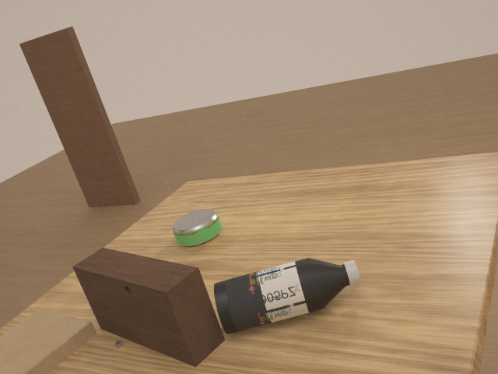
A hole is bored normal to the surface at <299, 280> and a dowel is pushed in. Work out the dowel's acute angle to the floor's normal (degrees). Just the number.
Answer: 44
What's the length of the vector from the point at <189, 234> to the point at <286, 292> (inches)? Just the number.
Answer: 13.1
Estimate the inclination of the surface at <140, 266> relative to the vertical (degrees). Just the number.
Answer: 90
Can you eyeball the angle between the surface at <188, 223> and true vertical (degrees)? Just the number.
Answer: 90
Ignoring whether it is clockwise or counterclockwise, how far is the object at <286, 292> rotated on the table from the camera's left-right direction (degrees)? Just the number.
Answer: 2
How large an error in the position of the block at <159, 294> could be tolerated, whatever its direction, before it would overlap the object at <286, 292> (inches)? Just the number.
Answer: 0.2
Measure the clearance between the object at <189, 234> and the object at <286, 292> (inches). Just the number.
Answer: 9.5
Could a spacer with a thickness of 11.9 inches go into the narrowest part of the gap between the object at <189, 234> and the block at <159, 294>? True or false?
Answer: false
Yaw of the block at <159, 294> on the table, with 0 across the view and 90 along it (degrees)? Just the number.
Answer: 41
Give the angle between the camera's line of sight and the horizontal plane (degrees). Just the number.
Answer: 20
